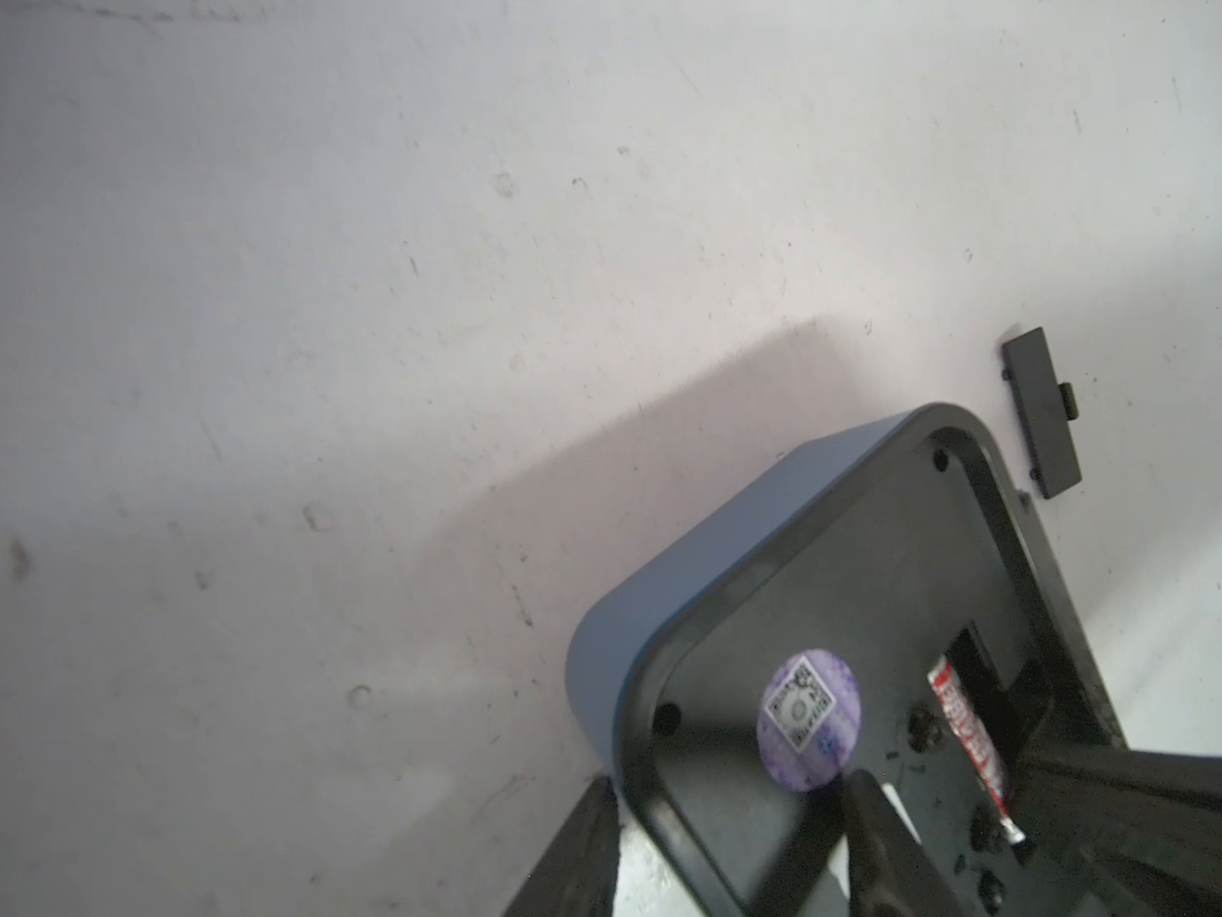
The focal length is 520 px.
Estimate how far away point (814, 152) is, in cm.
14.6
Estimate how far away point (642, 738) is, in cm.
8.0
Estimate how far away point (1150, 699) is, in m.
0.202
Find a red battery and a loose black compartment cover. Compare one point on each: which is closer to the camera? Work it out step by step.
Red battery: pixel (970, 735), depth ~ 11.6 cm
Loose black compartment cover: pixel (1040, 411), depth ~ 17.7 cm
Depths: 11.6 < 17.7
Answer: red battery
